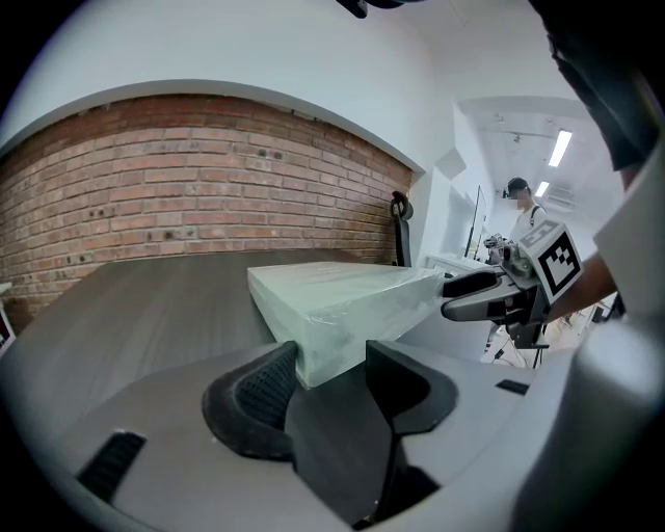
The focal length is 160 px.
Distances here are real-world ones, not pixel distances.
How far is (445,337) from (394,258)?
1.133 m

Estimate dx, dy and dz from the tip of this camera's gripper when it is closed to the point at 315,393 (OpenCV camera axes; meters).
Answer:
(-0.030, 0.099, 0.043)

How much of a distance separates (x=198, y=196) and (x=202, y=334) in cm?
58.0

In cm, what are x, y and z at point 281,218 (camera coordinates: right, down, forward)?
(-25.4, -21.5, 71.1)

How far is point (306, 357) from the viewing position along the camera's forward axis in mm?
92

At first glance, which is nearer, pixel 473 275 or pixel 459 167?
pixel 473 275

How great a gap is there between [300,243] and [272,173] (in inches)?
14.52

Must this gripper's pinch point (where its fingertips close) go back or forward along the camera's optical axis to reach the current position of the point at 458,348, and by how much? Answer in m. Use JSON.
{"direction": "forward", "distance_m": 0.120}

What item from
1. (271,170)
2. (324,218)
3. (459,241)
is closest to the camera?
(271,170)

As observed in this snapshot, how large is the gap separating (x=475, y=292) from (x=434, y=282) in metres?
0.053

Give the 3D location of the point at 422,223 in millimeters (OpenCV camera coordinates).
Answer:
(696, -317, 1129)

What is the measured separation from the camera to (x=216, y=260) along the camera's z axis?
1.684 ft

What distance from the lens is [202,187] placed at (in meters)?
0.480

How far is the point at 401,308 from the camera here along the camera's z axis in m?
0.132

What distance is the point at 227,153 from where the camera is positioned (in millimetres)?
487

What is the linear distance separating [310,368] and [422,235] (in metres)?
1.293

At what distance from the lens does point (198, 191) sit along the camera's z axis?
478mm

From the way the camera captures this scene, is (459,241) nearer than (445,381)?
No

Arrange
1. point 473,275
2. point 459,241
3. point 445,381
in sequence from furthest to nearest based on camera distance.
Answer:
point 459,241 → point 473,275 → point 445,381

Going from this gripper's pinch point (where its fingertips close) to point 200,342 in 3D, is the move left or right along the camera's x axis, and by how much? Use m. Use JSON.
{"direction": "left", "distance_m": 0.212}

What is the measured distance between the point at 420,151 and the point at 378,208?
1.821 feet

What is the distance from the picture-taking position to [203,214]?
0.515 metres

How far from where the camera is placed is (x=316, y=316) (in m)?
0.092

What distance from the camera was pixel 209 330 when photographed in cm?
20.8

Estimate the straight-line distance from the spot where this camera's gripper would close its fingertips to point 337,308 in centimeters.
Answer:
2.9

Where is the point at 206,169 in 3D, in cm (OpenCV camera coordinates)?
(-51.0, -37.5, 46.6)

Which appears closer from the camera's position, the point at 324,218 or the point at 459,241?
the point at 324,218
